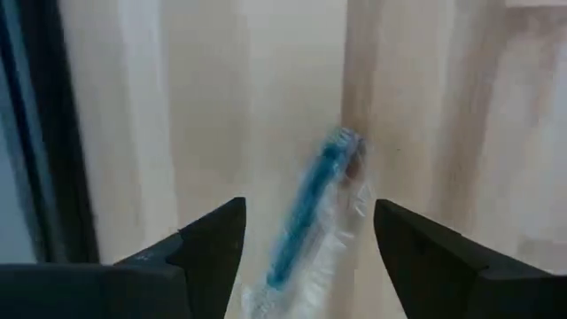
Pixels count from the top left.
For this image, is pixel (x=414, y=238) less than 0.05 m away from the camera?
Nope

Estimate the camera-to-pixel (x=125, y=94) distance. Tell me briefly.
0.153 m from the camera.

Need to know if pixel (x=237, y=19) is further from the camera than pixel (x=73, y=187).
Nope

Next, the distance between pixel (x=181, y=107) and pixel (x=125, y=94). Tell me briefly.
Approximately 0.032 m.

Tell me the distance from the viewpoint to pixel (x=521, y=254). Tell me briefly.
Estimated at 0.145 m.

